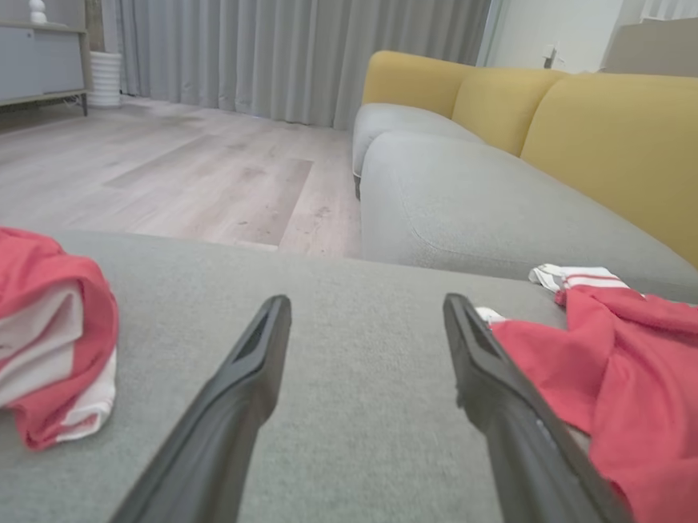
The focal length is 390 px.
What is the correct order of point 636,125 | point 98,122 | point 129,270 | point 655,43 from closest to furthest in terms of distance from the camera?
point 129,270 → point 636,125 → point 655,43 → point 98,122

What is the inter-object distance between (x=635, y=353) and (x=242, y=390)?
0.913 ft

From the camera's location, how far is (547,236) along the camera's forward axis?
63.5 centimetres

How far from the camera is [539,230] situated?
645 millimetres

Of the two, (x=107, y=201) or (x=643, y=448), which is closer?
(x=643, y=448)

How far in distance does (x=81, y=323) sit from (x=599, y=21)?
220.3 cm

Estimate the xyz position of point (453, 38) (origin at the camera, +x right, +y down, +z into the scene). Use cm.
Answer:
(87.2, -186.1, 327.5)

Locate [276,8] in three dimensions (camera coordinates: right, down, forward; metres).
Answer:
(-0.572, -2.010, 3.164)

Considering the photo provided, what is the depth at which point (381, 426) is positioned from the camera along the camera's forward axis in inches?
8.25

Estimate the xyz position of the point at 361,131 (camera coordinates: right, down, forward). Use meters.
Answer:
(0.060, -0.615, 1.880)

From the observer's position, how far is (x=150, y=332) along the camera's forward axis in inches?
10.24

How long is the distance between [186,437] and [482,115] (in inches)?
88.29

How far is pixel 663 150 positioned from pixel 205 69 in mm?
3427

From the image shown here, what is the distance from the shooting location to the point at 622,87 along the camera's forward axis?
3.470ft

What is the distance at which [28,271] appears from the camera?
0.217m

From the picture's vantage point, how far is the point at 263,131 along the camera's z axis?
115.21 inches

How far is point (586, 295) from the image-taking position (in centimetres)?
33.5

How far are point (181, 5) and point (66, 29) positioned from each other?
1279 millimetres

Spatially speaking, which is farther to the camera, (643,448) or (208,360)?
(208,360)

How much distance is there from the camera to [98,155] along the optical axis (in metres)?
1.816

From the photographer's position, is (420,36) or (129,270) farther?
(420,36)

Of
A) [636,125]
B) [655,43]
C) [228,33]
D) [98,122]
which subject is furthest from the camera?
[228,33]

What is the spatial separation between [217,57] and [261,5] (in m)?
0.545
